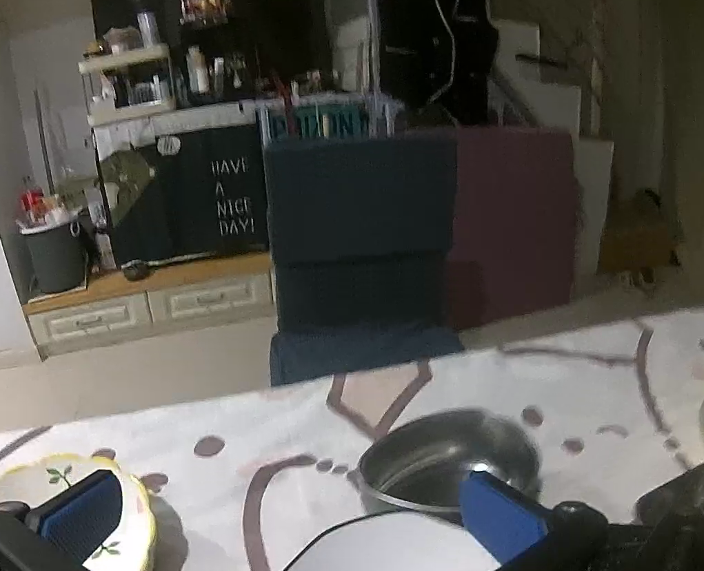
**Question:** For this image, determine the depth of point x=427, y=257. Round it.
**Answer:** 1.1 m

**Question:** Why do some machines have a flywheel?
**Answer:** A flywheel stores rotational energy and helps keep the machine's speed steady.

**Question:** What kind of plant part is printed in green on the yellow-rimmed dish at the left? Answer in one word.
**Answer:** Leaves

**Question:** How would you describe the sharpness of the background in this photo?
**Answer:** Somewhat soft and grainy

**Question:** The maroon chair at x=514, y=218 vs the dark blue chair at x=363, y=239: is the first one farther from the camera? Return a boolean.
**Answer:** True

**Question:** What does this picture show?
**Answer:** A gripper with blue-padded fingers is over a table with a patterned cloth, a metal bowl and other dishes, with chairs and a cluttered cabinet area behind.

